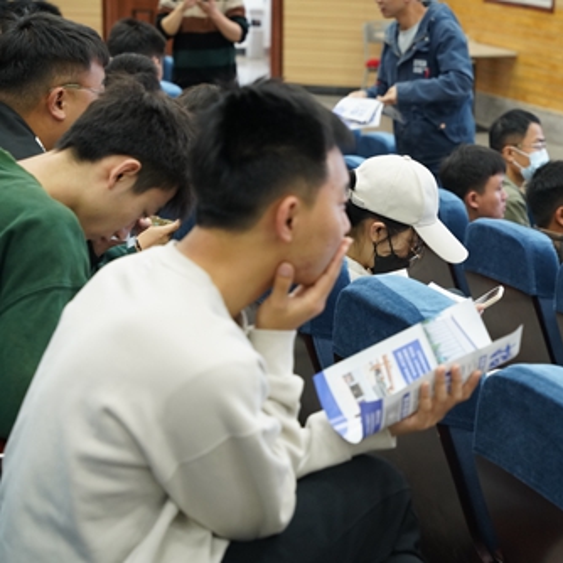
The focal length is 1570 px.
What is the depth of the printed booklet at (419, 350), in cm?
210.0
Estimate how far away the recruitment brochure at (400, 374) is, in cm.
210.0
